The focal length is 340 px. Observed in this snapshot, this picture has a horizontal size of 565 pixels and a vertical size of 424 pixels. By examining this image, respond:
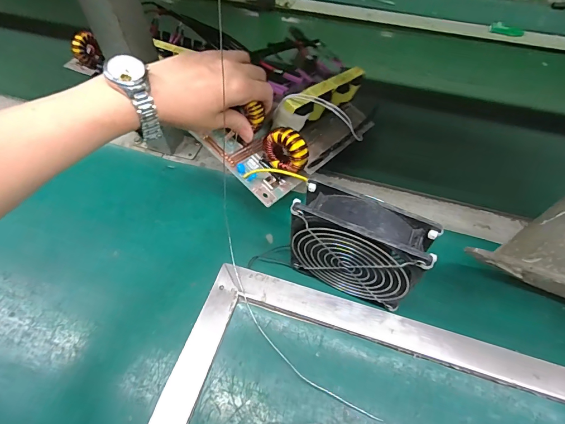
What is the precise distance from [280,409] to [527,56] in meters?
0.712

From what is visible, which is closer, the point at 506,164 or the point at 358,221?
the point at 358,221

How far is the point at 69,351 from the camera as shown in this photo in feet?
1.109

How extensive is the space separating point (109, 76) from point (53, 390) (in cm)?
29.0

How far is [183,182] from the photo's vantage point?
462mm

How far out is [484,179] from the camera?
428 mm

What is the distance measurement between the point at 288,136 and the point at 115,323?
263 mm

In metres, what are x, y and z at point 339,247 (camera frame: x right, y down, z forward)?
(0.050, 0.031, 0.303)

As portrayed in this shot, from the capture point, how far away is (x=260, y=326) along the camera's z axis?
35.0 centimetres

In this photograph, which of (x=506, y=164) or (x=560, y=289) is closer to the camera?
(x=560, y=289)

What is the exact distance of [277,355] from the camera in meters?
0.337

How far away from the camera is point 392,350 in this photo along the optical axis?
0.338 meters

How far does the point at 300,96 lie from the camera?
15.51 inches

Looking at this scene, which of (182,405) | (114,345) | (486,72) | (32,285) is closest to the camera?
(182,405)

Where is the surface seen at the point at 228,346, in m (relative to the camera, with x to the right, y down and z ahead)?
(-0.054, 0.134, 0.340)

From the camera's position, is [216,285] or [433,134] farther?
[433,134]

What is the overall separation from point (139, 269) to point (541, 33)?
806 mm

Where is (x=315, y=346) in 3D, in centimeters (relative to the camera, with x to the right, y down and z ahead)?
(3.3, 13.5, 34.3)

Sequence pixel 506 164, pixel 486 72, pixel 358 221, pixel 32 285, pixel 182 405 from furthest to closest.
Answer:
pixel 486 72 → pixel 506 164 → pixel 32 285 → pixel 182 405 → pixel 358 221

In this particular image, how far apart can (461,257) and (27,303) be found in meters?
0.483

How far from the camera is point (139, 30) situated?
0.365 m

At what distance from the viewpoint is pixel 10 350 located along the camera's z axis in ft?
1.111

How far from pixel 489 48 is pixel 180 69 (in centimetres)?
62.0
